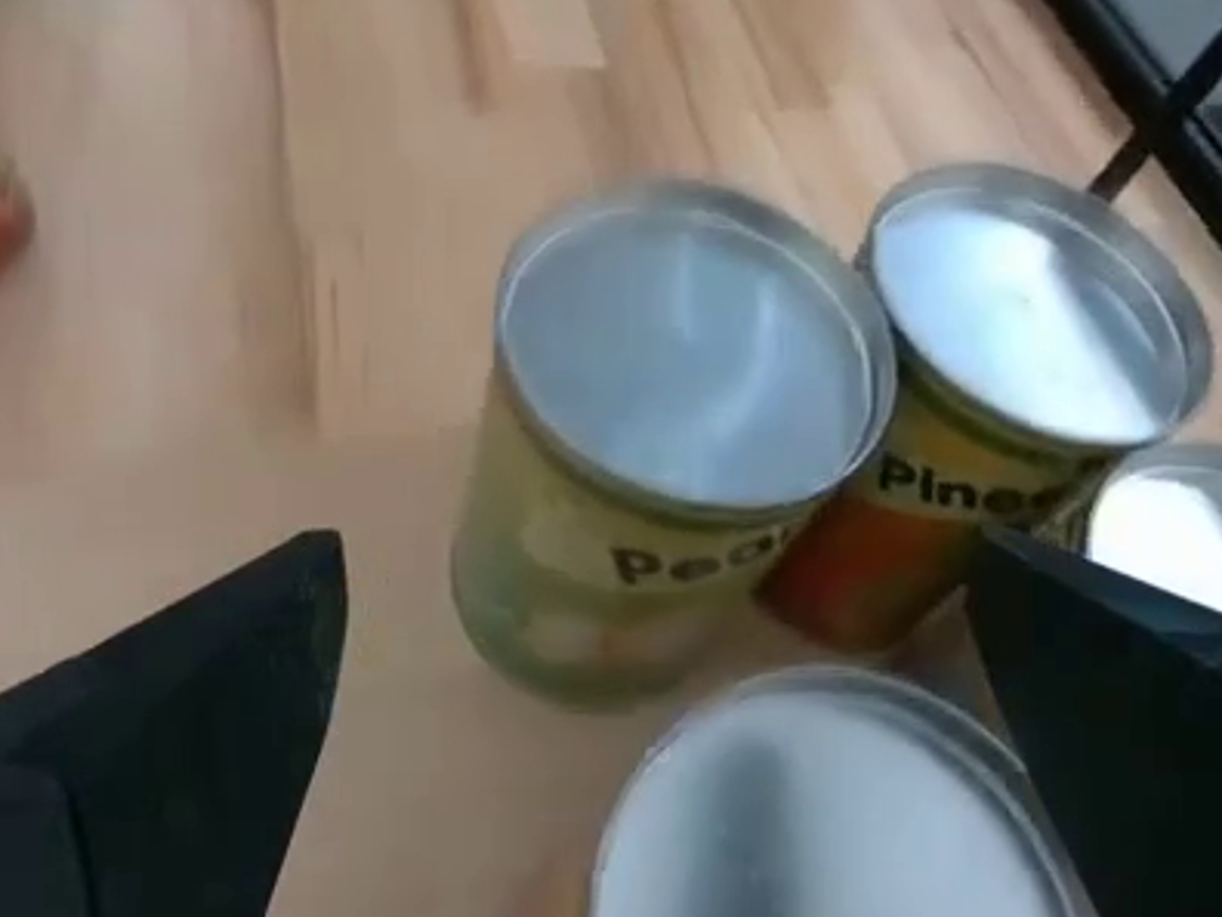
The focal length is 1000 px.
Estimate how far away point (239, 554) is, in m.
0.23
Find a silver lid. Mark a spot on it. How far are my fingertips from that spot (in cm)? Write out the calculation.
Where the fingertips would meet: pixel (676, 564), depth ≈ 10.9 cm
Silver lid: pixel (1041, 307), depth ≈ 18.7 cm
Ahead = object depth - fingertip depth = 18.7 - 10.9 = 7.8 cm
Right of the fingertips ≈ 7.6 cm
Down from the fingertips ≈ -3.5 cm
Total distance = sqrt(ahead^2 + right^2 + down^2) = sqrt(7.8^2 + 7.6^2 + (-3.5)^2) = 11.4 cm
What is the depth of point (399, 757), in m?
0.21
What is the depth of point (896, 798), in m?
0.13
